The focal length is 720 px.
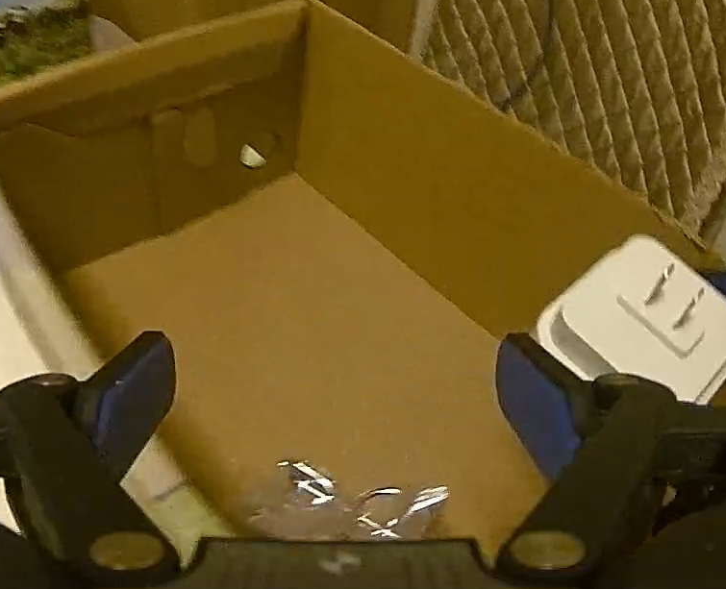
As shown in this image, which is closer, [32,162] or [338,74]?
[32,162]

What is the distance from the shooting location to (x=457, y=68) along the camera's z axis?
825 mm

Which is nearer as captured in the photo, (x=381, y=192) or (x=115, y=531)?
(x=115, y=531)

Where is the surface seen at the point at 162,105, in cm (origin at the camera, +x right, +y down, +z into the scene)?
(-10.6, -9.8, 35.8)

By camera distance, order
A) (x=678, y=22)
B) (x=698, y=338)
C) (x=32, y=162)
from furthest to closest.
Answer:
(x=678, y=22), (x=32, y=162), (x=698, y=338)

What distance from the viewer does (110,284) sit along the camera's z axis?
0.390 m

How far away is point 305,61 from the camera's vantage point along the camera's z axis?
0.411 meters

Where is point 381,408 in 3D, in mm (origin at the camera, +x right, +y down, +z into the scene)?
(9, 59, 366)

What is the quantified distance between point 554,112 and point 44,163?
0.582 metres

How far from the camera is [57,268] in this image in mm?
383

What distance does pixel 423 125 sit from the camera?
364 mm

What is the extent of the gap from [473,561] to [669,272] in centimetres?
19.6

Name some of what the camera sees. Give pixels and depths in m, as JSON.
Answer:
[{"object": "open brown cardboard box", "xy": [480, 152], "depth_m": 0.343}, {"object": "adapter", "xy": [640, 320], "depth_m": 0.222}]

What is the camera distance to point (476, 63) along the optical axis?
31.64 inches

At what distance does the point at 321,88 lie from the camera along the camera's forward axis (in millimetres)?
413

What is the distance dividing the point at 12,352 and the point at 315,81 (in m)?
0.235

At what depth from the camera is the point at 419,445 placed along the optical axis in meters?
0.354

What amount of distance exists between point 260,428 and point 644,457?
282mm
